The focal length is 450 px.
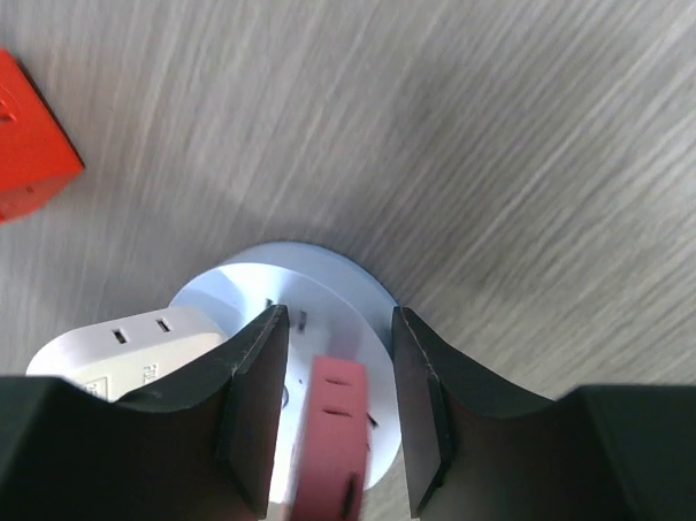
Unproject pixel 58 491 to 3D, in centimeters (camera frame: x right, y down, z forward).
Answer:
(-2.5, 2.0, 3.8)

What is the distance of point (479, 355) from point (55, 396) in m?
0.15

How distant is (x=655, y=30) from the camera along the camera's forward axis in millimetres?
110

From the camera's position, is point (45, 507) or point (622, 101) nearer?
point (45, 507)

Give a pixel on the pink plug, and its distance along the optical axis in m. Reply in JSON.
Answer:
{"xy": [329, 447], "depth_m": 0.114}

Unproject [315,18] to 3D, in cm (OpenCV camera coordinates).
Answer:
(-1.0, -7.6, 14.2)

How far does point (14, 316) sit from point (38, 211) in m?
0.10

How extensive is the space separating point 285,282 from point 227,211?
5.1 centimetres

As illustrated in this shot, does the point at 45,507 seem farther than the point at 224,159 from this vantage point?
No

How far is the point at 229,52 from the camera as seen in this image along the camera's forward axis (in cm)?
15.9

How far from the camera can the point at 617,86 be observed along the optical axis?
0.12 meters

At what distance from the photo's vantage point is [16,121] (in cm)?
18.9

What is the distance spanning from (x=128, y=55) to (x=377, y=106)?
10.7 centimetres

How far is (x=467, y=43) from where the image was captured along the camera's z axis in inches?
5.01

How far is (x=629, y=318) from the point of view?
0.14 meters

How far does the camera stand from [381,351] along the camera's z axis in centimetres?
14.9

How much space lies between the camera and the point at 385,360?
0.15 m

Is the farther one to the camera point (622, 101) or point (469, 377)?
point (622, 101)
